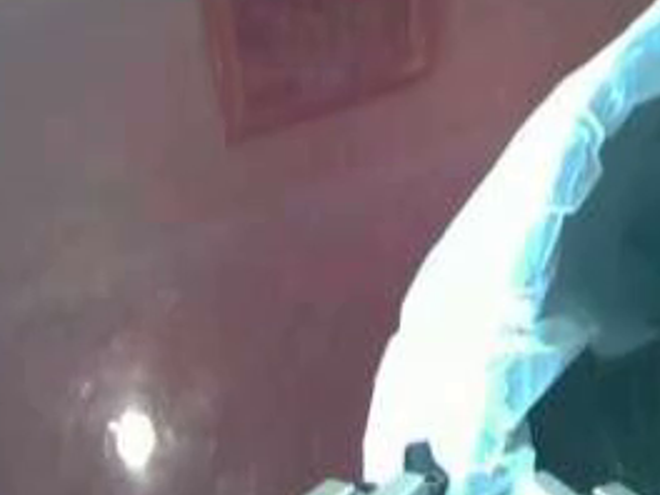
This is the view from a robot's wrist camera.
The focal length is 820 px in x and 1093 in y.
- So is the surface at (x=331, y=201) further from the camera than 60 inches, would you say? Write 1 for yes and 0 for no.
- 0
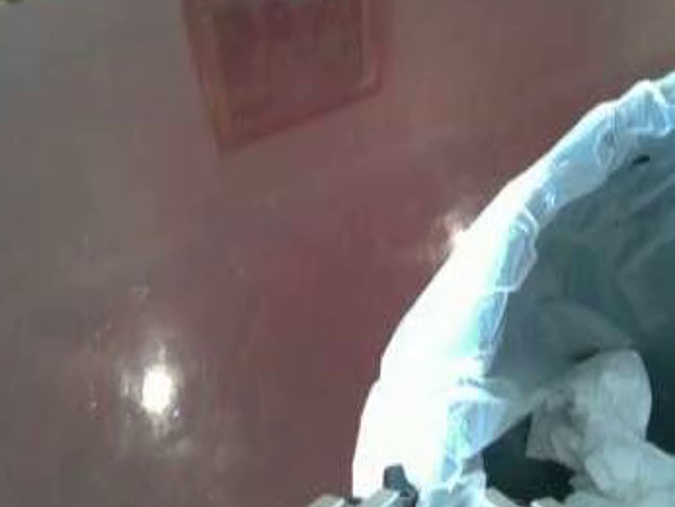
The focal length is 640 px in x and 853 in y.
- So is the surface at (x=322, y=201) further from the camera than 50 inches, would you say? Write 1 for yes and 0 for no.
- 0
